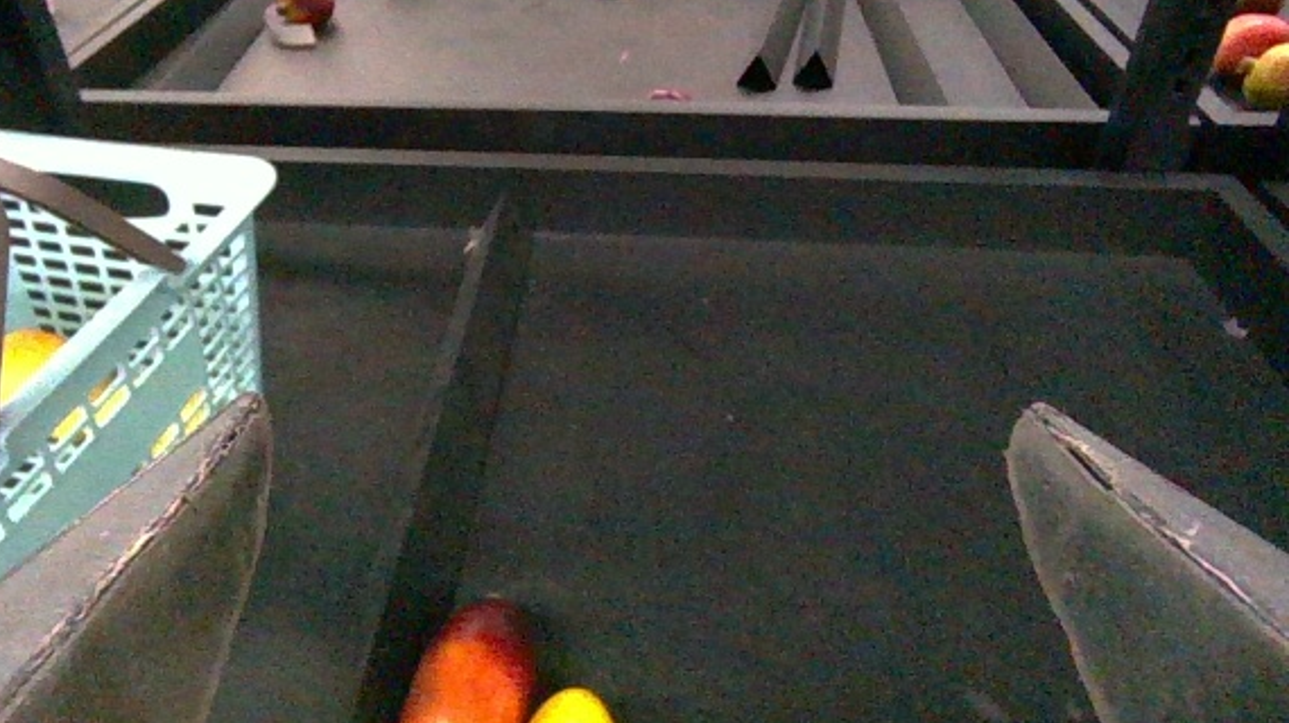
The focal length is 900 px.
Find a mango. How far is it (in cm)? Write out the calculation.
Position in the image: (466, 706)
Opposite edges: (417, 670), (529, 704)
Size in the image = √((529 − 417)² + (704 − 670)²) = 117 px
Physical size ≈ 5.9 cm
Depth = focal length × physical size / size in the image = 900 × 5.9 / 117 = 45.4 cm
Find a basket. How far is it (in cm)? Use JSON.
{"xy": [161, 353], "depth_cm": 45.7}
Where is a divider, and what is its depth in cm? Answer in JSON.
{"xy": [1034, 71], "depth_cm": 100.5}
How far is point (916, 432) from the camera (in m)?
0.64
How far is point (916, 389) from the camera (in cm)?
66.9
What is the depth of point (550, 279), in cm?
79.2
